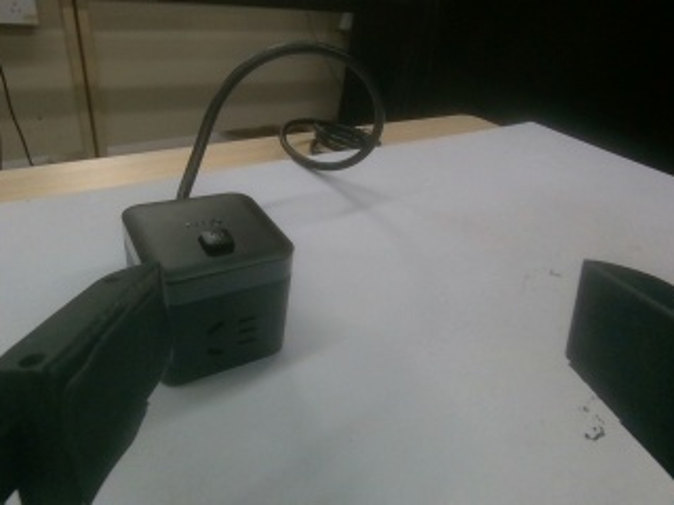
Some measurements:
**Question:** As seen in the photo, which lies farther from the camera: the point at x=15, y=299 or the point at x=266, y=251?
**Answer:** the point at x=15, y=299

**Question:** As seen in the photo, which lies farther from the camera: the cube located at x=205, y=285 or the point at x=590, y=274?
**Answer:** the cube located at x=205, y=285

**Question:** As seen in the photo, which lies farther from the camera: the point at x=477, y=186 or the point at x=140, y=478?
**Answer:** the point at x=477, y=186

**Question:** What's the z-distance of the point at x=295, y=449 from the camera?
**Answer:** 17.6 centimeters

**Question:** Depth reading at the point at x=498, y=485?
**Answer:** 17.6 centimeters

